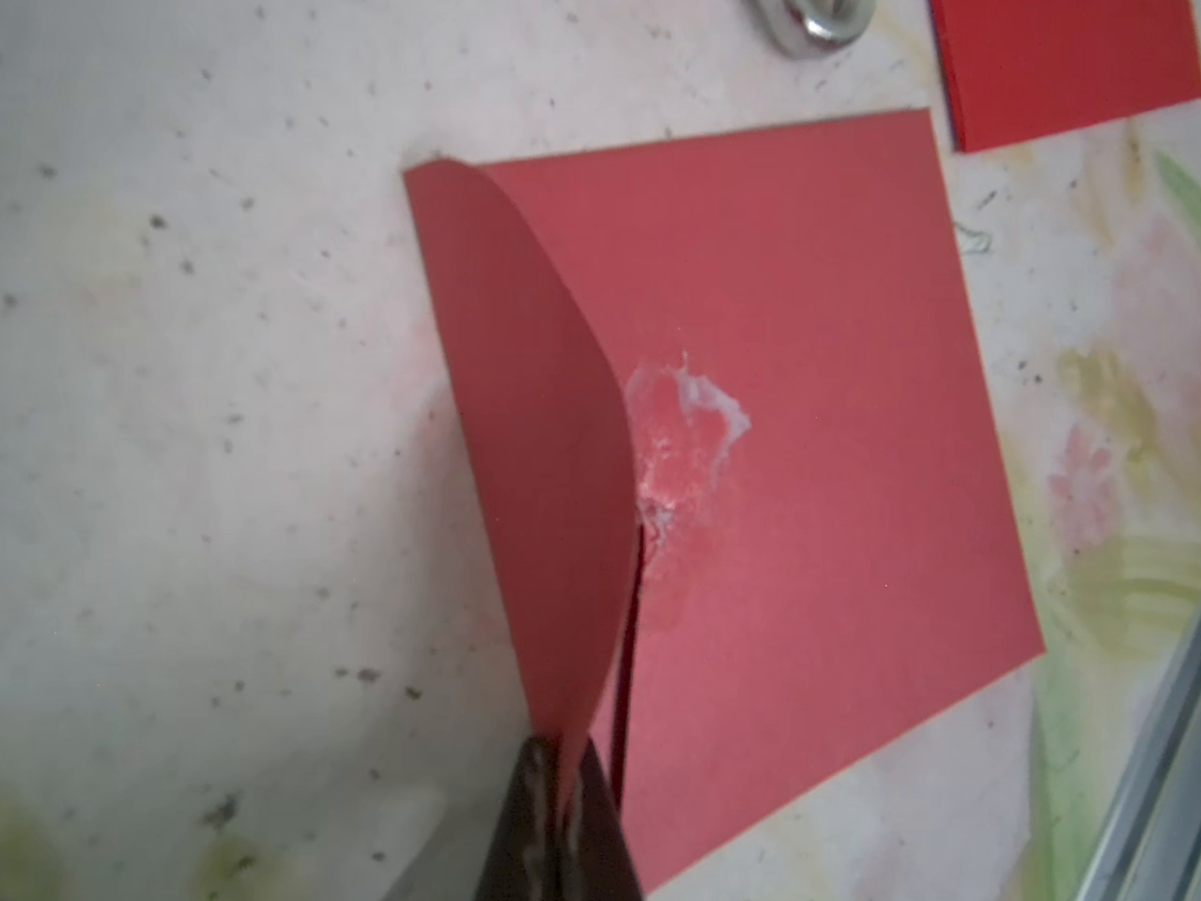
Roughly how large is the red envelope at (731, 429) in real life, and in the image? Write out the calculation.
Real size ~ 11.4 cm
Edge pixels: (665, 142), (813, 785)
Apparent size = sqrt((813 - 665)**2 + (785 - 142)**2) = 660 px
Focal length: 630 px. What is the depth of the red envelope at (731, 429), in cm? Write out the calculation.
Distance = focal length * real size / apparent size = 630 * 11.4 / 660 = 10.9 cm
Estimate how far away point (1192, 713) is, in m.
0.178
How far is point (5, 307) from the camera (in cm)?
7.2
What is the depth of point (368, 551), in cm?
8.8
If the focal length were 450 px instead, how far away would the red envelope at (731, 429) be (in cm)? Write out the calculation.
Distance = focal length * real size / apparent size = 450 * 11.4 / 660 = 7.8 cm
